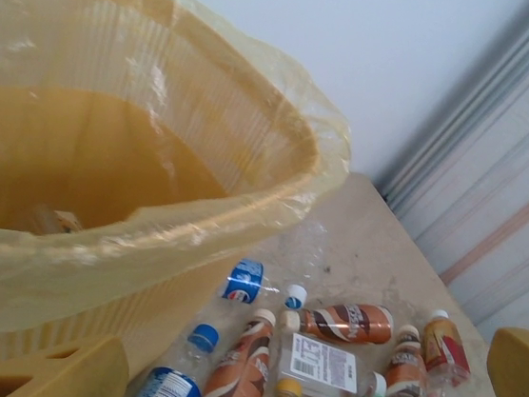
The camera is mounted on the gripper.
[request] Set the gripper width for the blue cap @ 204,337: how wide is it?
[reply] 3.0 cm
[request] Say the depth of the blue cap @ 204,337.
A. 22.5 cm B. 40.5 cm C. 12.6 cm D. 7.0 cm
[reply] B
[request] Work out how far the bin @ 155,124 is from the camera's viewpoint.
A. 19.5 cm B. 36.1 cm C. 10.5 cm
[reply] B
